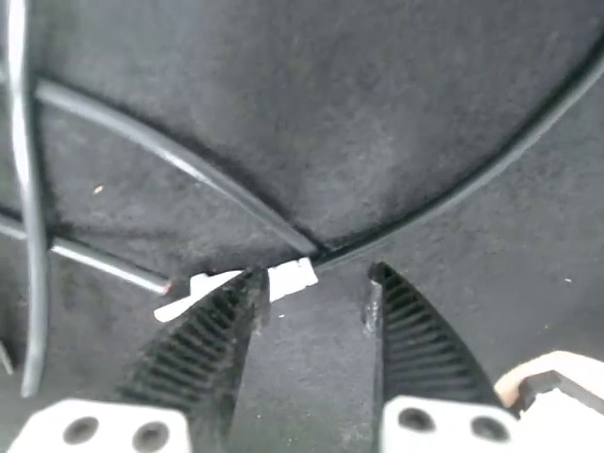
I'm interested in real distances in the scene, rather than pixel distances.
The distance separating the spot at pixel <191, 336> and the spot at pixel <272, 365> is roughly 8 centimeters.
The depth of the spot at pixel <137, 312> is 15 centimeters.
The spot at pixel <434, 424> has a depth from the camera of 7 centimeters.
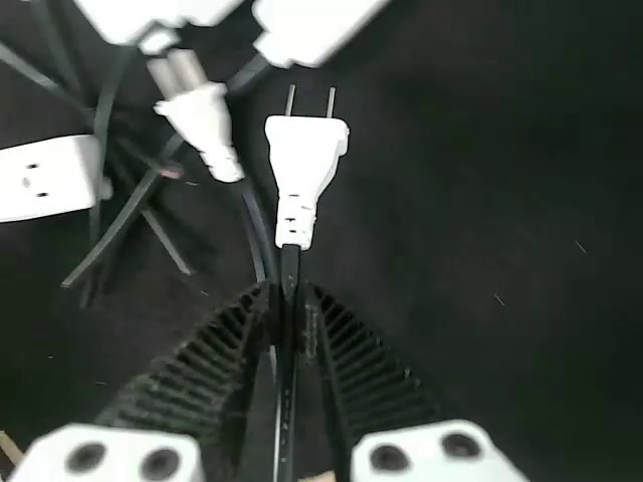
The distance separating the spot at pixel <413, 235> and the spot at pixel <105, 124> is roughly 14 centimeters.
The depth of the spot at pixel <128, 405> is 8 centimeters.
The spot at pixel <639, 426> has a depth from the camera of 23 centimeters.
